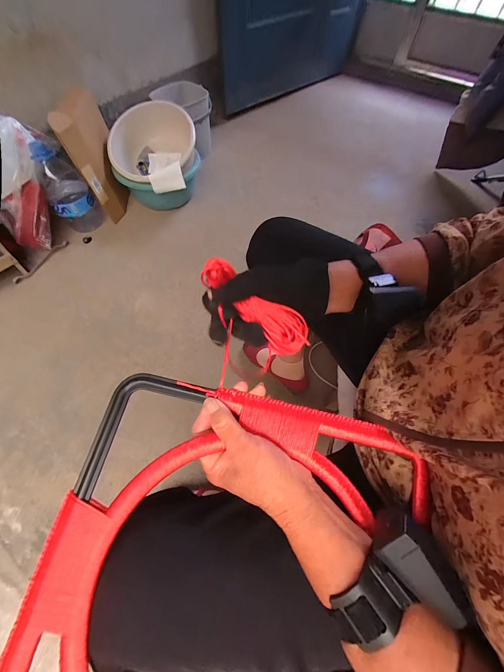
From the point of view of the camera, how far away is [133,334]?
87.9 cm

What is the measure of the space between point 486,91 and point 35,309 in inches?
69.99

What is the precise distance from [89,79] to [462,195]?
173.2 centimetres

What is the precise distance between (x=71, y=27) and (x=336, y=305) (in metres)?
1.588

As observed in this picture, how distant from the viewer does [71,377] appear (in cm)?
80.4

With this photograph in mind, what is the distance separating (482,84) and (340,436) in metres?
1.348

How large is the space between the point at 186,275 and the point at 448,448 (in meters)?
0.938

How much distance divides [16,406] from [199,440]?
84.2 cm

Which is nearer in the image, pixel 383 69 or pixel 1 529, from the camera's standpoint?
pixel 1 529

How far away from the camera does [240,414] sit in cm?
25.3

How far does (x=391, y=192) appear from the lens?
1239 mm

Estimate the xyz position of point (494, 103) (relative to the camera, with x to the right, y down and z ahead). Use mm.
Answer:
(819, -785, 860)

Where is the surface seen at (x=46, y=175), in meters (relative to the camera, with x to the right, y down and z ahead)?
(-0.730, -0.572, 0.905)

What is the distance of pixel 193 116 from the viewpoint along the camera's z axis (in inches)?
45.92

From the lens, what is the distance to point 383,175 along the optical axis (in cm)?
123.0

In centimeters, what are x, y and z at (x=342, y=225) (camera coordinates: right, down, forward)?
(45.2, -55.1, 126.8)

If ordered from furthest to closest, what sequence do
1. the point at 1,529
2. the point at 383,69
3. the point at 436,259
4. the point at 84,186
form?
the point at 383,69 → the point at 84,186 → the point at 1,529 → the point at 436,259

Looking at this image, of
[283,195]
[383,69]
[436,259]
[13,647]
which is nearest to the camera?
[13,647]

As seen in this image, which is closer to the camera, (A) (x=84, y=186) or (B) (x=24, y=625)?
(B) (x=24, y=625)

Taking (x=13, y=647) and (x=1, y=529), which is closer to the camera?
(x=13, y=647)

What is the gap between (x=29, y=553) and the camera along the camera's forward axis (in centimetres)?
61.8

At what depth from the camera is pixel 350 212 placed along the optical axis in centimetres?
124.8

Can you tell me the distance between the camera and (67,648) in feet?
0.630
